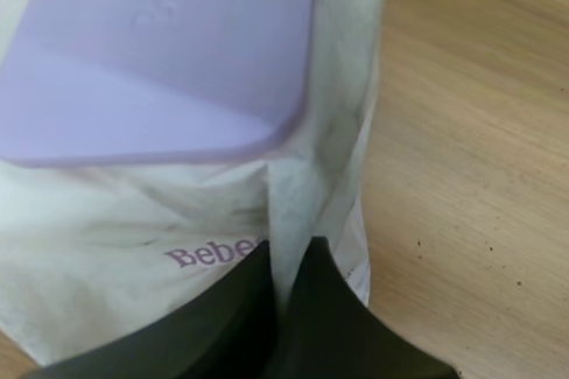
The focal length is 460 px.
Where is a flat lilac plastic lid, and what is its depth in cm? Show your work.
Position in the image: (162, 22)
Edge pixels: (18, 29), (310, 29)
Size in the image = 310 − 18 = 292 px
Physical size ≈ 7.2 cm
Depth = focal length × physical size / size in the image = 460 × 7.2 / 292 = 11.3 cm
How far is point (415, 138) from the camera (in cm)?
19.2
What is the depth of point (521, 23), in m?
0.227
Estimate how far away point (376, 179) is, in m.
0.182
